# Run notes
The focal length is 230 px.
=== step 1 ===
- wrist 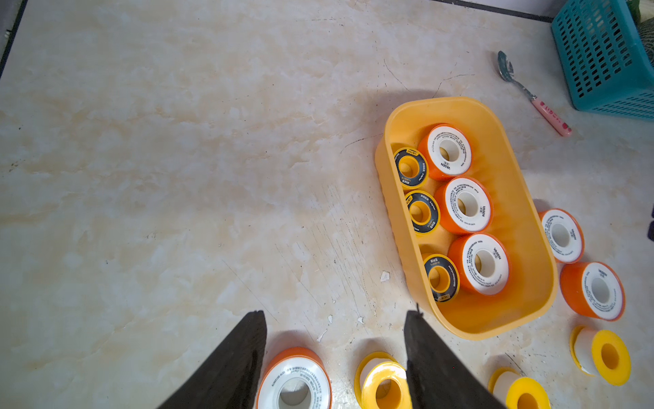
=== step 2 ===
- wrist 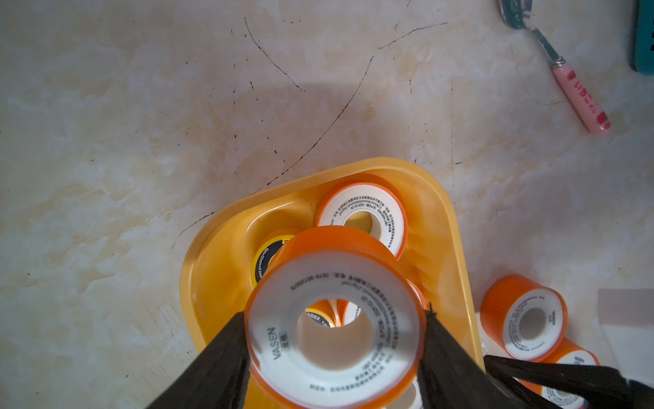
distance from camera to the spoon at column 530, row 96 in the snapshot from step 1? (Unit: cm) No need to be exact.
39 centimeters.
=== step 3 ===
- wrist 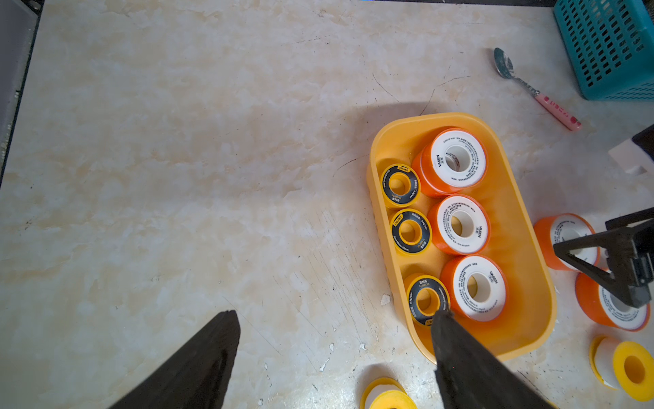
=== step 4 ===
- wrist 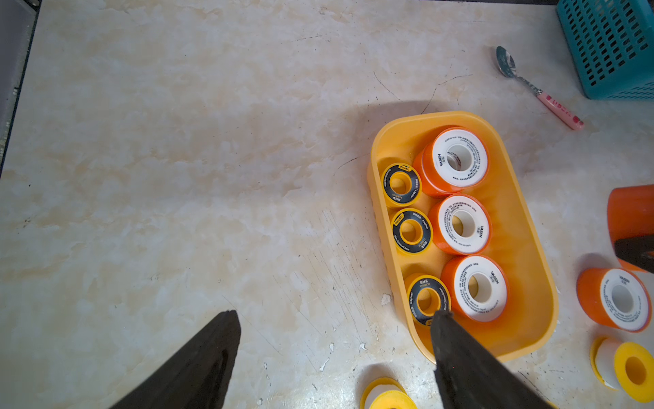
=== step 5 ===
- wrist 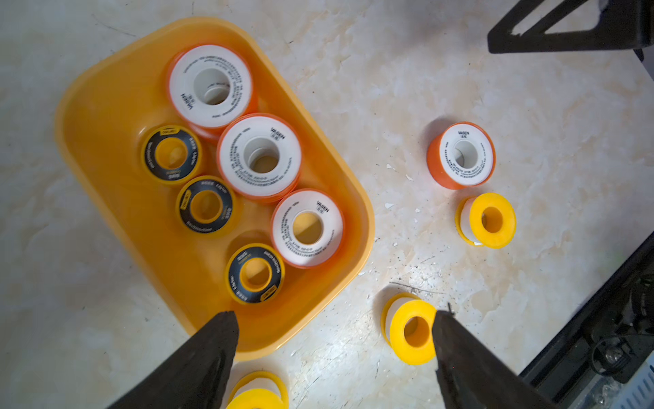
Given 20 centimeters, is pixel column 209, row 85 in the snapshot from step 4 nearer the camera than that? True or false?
False.
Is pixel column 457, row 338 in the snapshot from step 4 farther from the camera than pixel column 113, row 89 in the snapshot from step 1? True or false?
False.
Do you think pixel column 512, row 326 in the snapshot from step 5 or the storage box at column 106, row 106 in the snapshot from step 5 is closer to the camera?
The storage box at column 106, row 106 in the snapshot from step 5.
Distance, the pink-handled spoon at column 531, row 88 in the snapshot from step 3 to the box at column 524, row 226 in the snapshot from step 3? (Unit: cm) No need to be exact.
25 centimeters.
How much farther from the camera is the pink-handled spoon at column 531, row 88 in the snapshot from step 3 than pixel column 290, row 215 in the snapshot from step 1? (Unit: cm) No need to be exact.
9 centimeters.
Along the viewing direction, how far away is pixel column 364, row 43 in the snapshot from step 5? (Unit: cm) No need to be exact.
28 centimeters.
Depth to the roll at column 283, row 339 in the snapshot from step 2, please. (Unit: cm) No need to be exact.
9 centimeters.
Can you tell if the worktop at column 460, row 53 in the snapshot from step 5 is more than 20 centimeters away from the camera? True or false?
True.
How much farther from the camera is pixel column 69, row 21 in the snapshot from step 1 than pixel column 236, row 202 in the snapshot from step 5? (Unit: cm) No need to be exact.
7 centimeters.
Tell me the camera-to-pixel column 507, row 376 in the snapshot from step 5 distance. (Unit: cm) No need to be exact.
6 centimeters.
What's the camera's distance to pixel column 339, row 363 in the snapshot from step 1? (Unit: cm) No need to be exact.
25 centimeters.
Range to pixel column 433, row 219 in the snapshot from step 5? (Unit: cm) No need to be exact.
27 centimeters.
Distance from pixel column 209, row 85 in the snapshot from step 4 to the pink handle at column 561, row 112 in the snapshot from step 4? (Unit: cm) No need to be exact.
53 centimeters.
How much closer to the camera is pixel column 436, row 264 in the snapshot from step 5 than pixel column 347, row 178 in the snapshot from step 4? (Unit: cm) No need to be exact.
4 centimeters.
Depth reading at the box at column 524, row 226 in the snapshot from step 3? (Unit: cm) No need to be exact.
25 centimeters.
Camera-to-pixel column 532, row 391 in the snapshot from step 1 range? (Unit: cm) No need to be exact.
25 centimeters.
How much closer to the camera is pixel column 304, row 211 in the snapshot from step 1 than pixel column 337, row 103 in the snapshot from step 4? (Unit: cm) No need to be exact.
5 centimeters.
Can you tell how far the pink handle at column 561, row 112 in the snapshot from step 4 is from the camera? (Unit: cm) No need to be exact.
35 centimeters.
